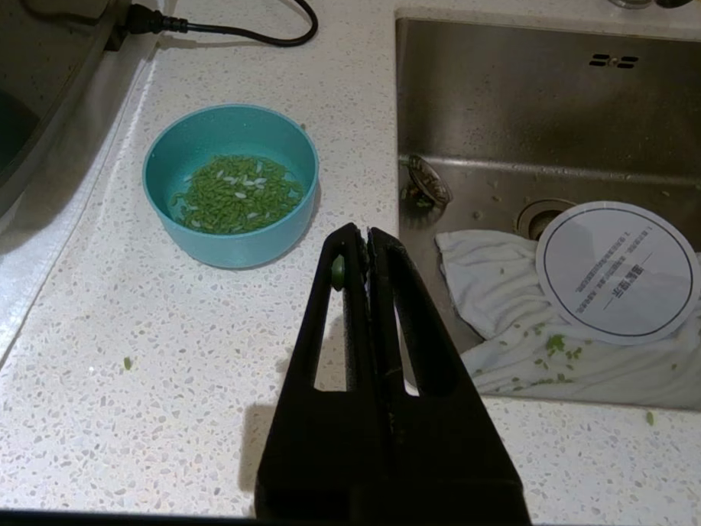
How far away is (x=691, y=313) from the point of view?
1.926ft

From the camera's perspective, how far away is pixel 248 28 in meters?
0.468

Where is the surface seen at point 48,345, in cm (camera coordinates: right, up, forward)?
(-19.0, -5.2, 29.5)

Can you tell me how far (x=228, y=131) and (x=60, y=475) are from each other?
0.805ft

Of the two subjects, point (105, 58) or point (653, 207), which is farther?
point (653, 207)

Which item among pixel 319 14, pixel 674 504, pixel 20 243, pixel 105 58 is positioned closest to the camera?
pixel 674 504

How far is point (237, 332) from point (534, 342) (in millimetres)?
359

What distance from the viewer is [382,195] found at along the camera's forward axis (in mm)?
379

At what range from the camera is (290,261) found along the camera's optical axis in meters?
0.341

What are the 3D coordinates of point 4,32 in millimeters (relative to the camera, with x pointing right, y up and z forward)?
(-183, 122, 247)

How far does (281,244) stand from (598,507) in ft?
0.767

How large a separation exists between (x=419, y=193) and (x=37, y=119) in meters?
0.462

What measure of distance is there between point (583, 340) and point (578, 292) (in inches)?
2.24

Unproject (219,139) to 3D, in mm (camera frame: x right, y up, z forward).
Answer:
(-97, 92, 358)

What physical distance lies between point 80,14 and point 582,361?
563 millimetres

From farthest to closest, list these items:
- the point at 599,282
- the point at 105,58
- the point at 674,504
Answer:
the point at 599,282, the point at 105,58, the point at 674,504

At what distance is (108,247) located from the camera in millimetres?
335

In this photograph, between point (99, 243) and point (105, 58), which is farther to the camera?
point (105, 58)

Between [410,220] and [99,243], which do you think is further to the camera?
[410,220]

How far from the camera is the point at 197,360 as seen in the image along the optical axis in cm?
29.9

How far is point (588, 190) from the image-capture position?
676 millimetres

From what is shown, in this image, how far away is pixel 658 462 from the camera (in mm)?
291

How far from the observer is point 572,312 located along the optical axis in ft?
1.873
